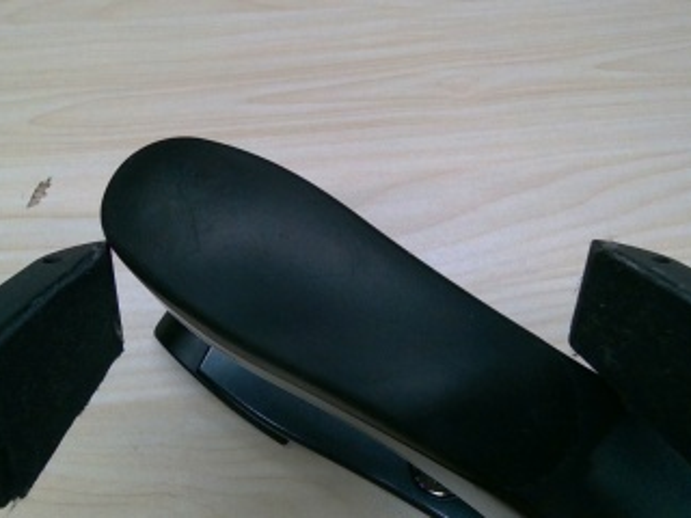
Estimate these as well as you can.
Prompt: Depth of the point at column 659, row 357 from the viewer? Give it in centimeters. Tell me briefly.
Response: I'd say 8.0cm.

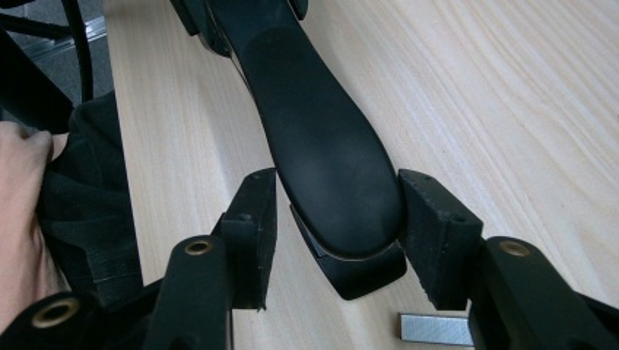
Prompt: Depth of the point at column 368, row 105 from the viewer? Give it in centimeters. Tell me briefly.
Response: I'd say 21.2cm.

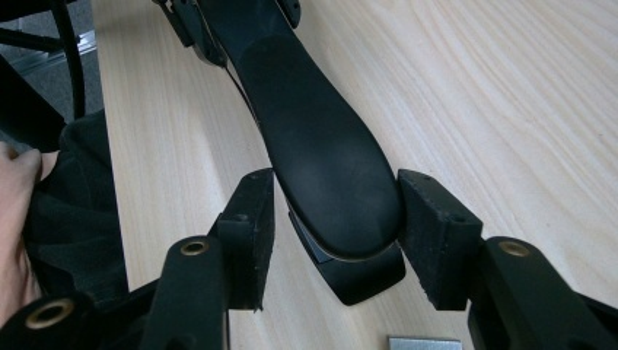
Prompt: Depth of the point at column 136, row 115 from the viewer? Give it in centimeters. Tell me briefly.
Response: I'd say 24.3cm.

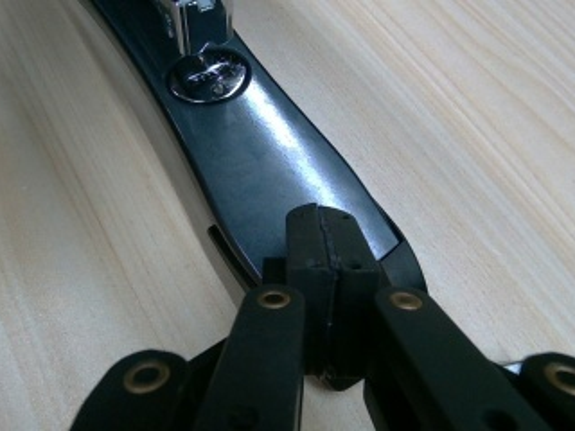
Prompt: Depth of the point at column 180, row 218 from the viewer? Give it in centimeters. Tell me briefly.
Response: I'd say 13.1cm.

